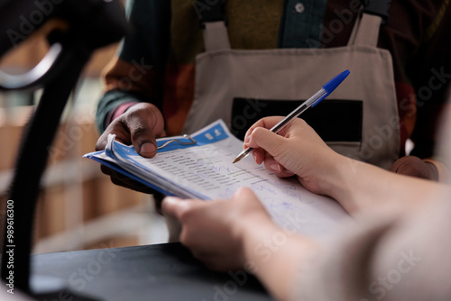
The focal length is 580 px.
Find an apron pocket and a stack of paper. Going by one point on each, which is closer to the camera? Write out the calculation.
Apron pocket: at (317, 117), depth ≈ 74.0 cm
Stack of paper: at (224, 177), depth ≈ 55.6 cm
Compare the depths: 55.6 < 74.0
Closer to the camera: stack of paper
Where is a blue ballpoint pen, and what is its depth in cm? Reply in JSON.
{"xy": [303, 107], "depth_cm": 60.7}
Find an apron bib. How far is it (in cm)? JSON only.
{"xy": [296, 84], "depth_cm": 74.8}
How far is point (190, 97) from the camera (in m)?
0.80
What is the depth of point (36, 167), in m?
0.43
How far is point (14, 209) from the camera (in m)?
0.43
